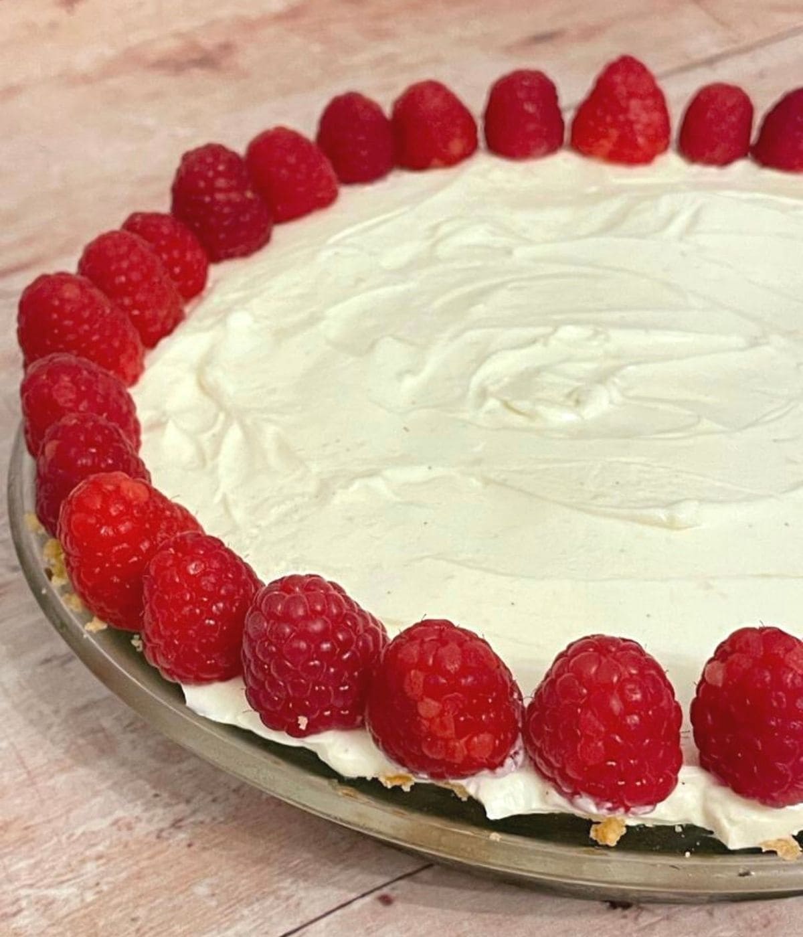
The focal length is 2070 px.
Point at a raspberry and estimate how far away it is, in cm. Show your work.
Position in the image: (606, 724)
Opposite edges: (578, 640), (634, 807)
Apparent span = √((634 − 578)² + (807 − 640)²) = 176 px
Actual span ≈ 2.3 cm
Depth = focal length × actual span / apparent span = 2070 × 2.3 / 176 = 27.1 cm
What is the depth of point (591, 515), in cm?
31.8
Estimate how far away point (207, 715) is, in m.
0.29
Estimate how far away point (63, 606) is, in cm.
31.6
